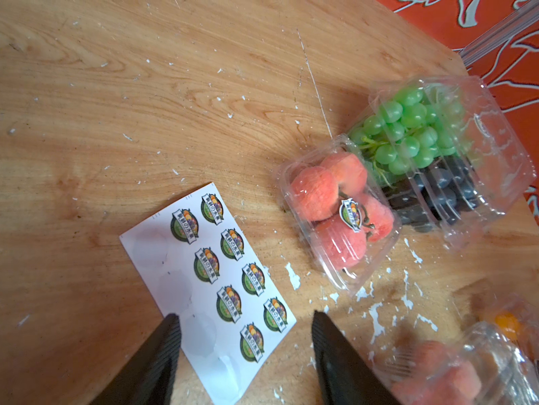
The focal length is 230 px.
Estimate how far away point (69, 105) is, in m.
0.152
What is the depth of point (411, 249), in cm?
26.1
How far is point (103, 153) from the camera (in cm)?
15.2
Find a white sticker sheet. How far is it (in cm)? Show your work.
Position in the image: (198, 265)
Edges: (164, 207), (259, 368)
Apparent size = sqrt((259 - 164)^2 + (368 - 207)^2) = 187 px
Actual size: about 12.0 cm
Depth = focal length * actual size / apparent size = 230 * 12.0 / 187 = 14.8 cm
